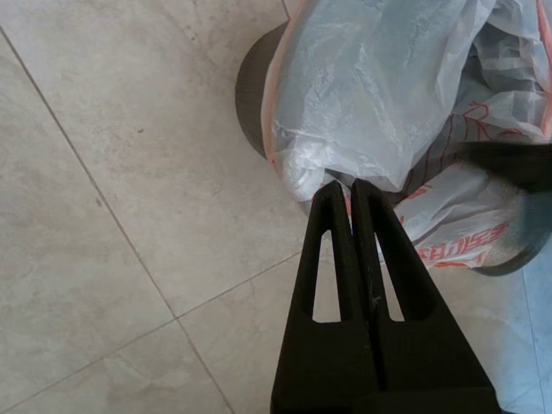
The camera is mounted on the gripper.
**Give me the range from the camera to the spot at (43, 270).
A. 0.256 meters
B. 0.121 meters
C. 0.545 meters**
C.

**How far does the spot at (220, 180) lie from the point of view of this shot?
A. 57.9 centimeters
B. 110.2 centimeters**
A.

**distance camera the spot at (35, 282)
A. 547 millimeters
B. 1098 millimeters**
A.

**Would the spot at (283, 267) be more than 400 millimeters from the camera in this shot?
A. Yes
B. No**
A.

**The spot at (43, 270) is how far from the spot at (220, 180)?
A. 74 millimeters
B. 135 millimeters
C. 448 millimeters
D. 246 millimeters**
D.

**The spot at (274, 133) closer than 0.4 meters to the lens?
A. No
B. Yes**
B.

